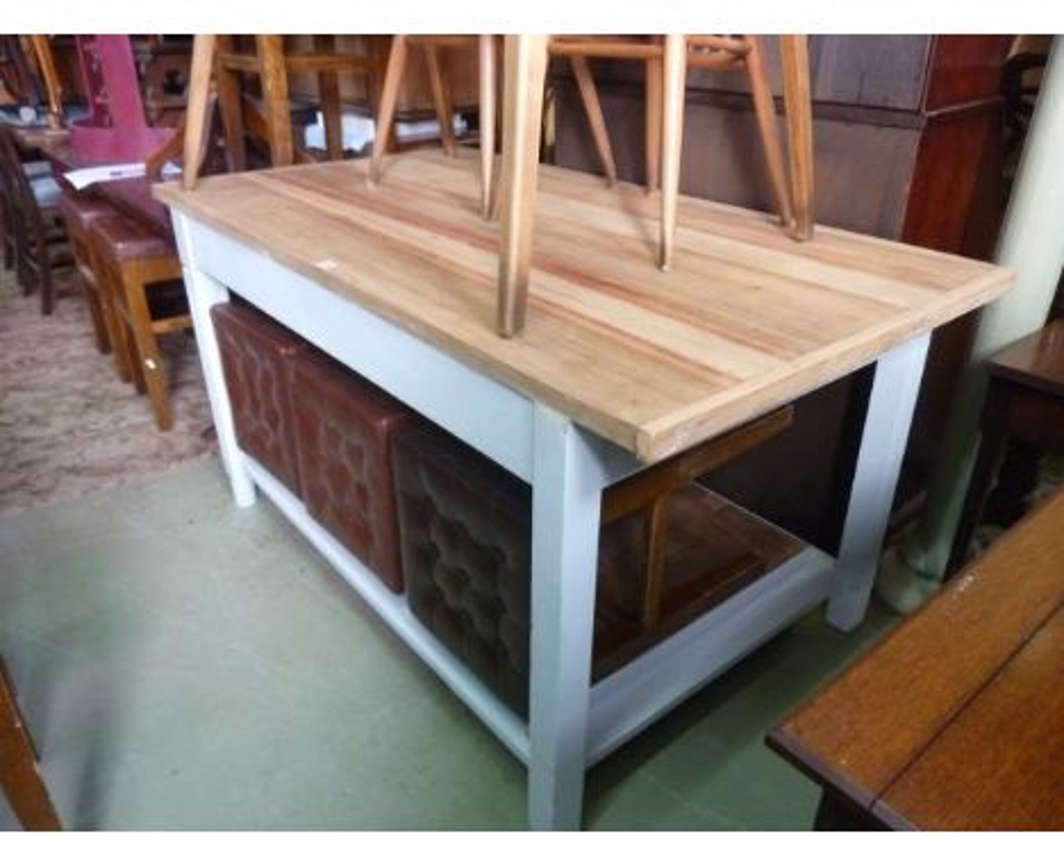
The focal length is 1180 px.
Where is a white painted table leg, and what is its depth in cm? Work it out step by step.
Position in the image: (560, 616)
Edge pixels: (555, 825), (564, 421)
Apparent size = sqrt((564 - 555)**2 + (825 - 421)**2) = 404 px
Physical size ~ 63.5 cm
Depth = focal length * physical size / apparent size = 1180 * 63.5 / 404 = 185.5 cm
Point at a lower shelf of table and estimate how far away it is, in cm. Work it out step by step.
Position in the image: (621, 685)
Edge pixels: (258, 485), (817, 603)
Apparent size = sqrt((817 - 258)**2 + (603 - 485)**2) = 571 px
Physical size ~ 113.0 cm
Depth = focal length * physical size / apparent size = 1180 * 113.0 / 571 = 233.5 cm
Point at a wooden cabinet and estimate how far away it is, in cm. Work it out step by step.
Position in the image: (862, 182)
Edge pixels: (830, 546), (840, 37)
Apparent size = sqrt((840 - 830)**2 + (546 - 37)**2) = 509 px
Physical size ~ 107.5 cm
Depth = focal length * physical size / apparent size = 1180 * 107.5 / 509 = 249.2 cm
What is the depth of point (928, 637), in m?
1.560
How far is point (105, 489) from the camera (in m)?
3.352
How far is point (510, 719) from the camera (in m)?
2.188
